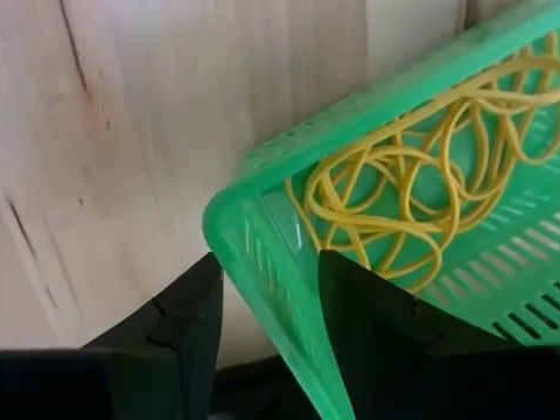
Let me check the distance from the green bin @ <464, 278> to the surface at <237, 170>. 0.111 meters
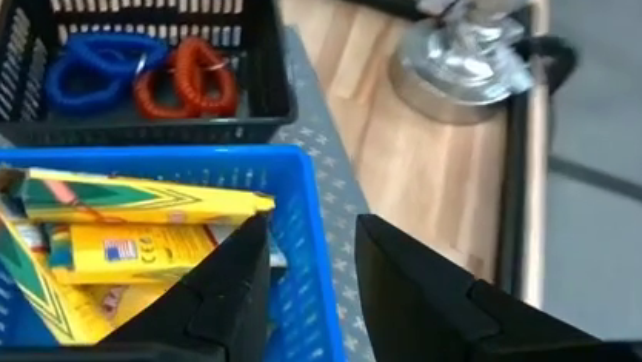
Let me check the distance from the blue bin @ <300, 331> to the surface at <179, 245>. 0.065 meters
